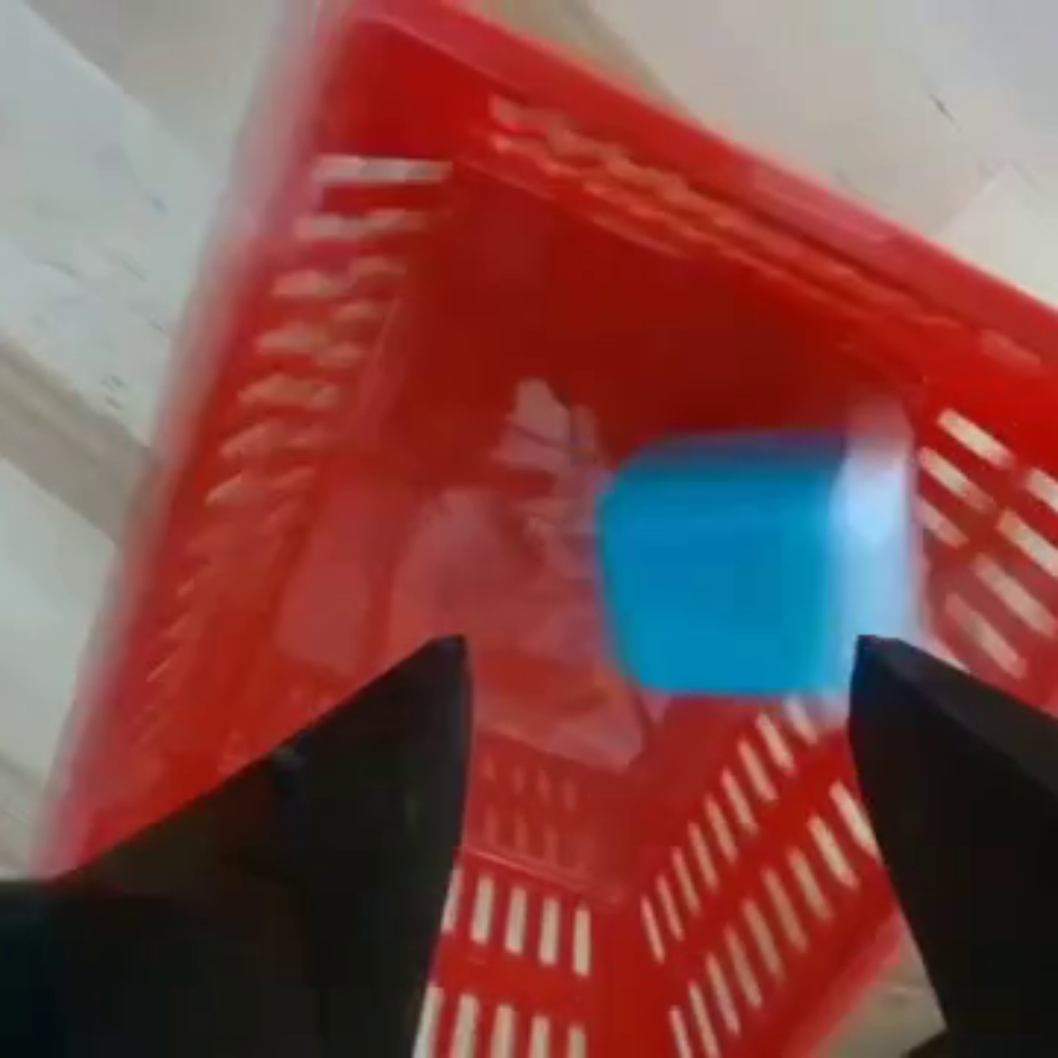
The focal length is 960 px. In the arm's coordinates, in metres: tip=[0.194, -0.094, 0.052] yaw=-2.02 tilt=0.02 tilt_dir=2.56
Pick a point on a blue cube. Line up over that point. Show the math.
Blue cube: at (750, 568)
Where the gripper would land: (661, 572)
Gap right in the picture ~ 0.013 m
Gap up in the picture ~ 0.001 m
Picture right, in the arm's axes = (cos(yaw), sin(yaw)) = (cos(-2.02), sin(-2.02)) = (-0.434, -0.901)
Picture up, in the arm's axes = (-sin(yaw), cos(yaw)) = (0.901, -0.434)
Move = gap right * picture right + gap up * picture up = 0.013 * (-0.434, -0.901) + 0.001 * (0.901, -0.434) = (-0.005, -0.012) m
New position = tip + move = (0.194, -0.094) + (-0.005, -0.012) = (0.189, -0.106) m
Length of the move = sqrt((-0.005)**2 + (-0.012)**2) = 0.013 m
Lined up already (within 0.02 m)? 0.013 < 0.02, so yes
